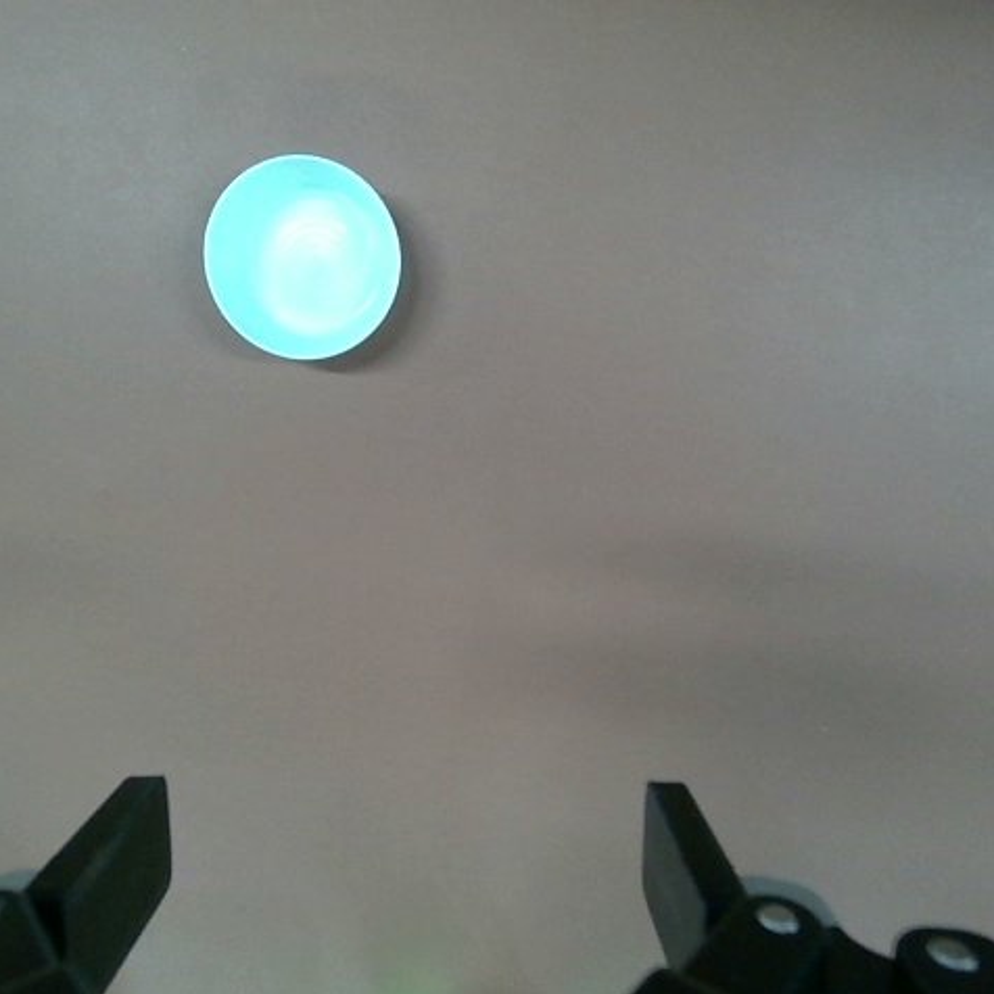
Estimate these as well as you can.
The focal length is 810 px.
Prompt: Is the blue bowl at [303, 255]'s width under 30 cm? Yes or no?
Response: Yes

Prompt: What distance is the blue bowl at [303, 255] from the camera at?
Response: 0.527 m

